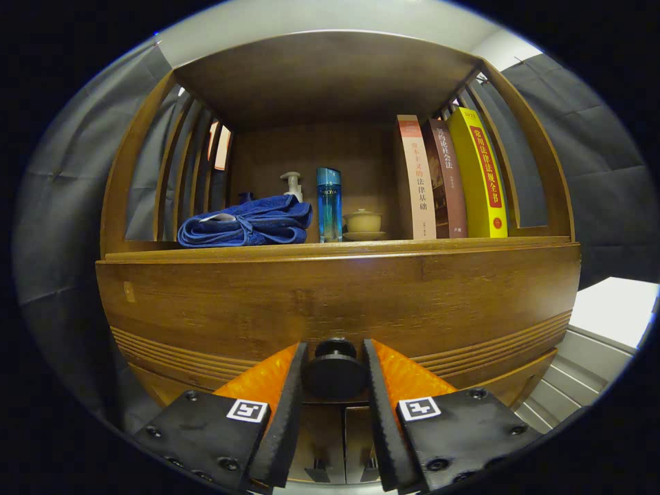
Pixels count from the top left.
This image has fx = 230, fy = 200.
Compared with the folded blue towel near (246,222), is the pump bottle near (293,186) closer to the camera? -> no
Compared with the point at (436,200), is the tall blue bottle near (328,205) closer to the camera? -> no
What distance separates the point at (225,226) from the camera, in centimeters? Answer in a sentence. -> The camera sees the point at (225,226) at a depth of 28.1 centimeters.
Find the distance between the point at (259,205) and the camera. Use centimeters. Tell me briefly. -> The point at (259,205) is at a depth of 31.1 centimeters.
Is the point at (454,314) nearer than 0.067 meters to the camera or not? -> no
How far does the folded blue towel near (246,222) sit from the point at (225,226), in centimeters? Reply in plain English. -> Straight-line distance, the point at (225,226) to the folded blue towel near (246,222): 3.3 centimeters.
